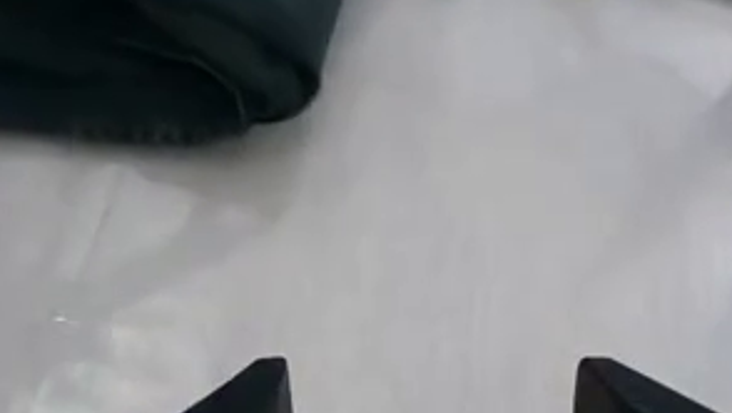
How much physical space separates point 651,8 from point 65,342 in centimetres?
51.1

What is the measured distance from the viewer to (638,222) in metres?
0.502

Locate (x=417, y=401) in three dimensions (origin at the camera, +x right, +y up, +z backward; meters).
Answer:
(0.025, -0.096, -0.392)

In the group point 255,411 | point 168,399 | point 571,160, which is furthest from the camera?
point 571,160

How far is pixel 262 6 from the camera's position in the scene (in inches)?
16.60

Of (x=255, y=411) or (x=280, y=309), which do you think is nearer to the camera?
(x=255, y=411)

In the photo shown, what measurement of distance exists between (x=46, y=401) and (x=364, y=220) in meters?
0.192

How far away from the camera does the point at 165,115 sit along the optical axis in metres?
0.433

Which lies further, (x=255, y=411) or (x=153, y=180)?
(x=153, y=180)

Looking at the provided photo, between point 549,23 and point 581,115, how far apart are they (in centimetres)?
9.4

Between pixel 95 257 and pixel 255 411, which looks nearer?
pixel 255 411

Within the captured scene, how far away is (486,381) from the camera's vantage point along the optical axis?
0.407 m

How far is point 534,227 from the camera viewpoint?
479mm

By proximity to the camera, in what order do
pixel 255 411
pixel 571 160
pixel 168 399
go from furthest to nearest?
pixel 571 160, pixel 168 399, pixel 255 411

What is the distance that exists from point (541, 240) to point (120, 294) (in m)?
0.239

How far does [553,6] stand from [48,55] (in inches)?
14.86

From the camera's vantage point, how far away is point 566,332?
43.8cm

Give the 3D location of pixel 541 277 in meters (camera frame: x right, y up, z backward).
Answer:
(0.099, -0.041, -0.457)

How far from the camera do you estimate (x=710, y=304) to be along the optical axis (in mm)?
472

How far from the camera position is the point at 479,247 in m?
0.460

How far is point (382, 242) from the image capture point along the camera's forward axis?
44.8 centimetres

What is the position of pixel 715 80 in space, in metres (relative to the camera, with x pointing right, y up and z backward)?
(0.262, 0.093, -0.611)

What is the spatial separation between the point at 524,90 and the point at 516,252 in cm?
13.9
